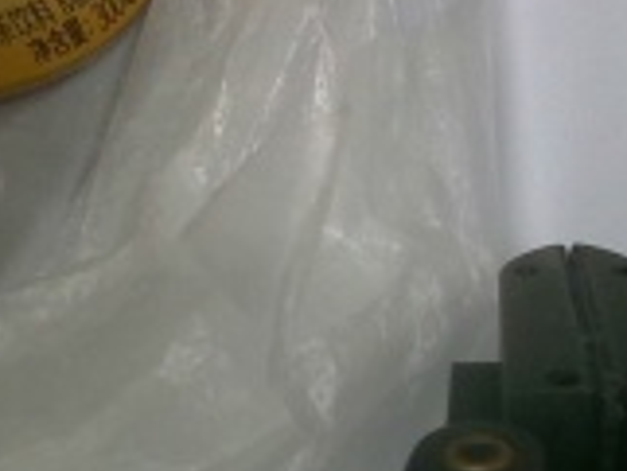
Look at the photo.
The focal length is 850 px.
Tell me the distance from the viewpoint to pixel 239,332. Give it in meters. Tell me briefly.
Roughly 0.101 metres from the viewpoint.
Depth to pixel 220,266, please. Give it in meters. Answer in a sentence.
It's roughly 0.105 metres from the lens.
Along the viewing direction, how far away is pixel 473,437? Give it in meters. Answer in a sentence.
I'd say 0.070 metres.
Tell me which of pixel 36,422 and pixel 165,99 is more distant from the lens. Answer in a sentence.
I think pixel 165,99.
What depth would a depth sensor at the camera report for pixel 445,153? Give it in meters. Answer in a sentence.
The depth is 0.129 metres.
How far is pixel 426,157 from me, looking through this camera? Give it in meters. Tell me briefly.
Maybe 0.129 metres.
